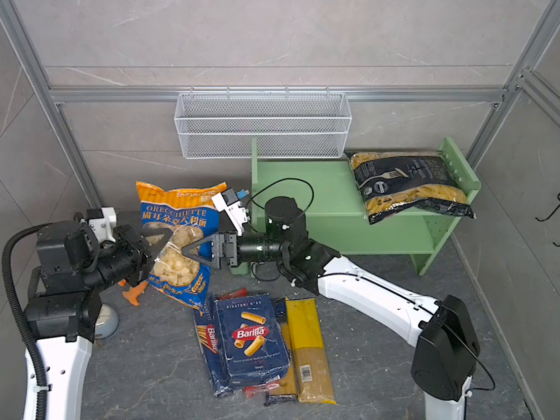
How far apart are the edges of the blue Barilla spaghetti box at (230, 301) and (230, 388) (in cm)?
20.0
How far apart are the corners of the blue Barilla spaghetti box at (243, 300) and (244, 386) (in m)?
0.203
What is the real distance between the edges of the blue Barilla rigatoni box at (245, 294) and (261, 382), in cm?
21.2
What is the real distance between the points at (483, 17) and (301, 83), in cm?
42.6
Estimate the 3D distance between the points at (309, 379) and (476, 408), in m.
0.393
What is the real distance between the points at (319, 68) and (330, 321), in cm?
65.4
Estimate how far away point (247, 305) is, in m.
0.892
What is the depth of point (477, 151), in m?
1.059
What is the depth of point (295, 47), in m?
0.857
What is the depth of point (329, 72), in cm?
90.3
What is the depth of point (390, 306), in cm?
52.6
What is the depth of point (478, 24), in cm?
82.8
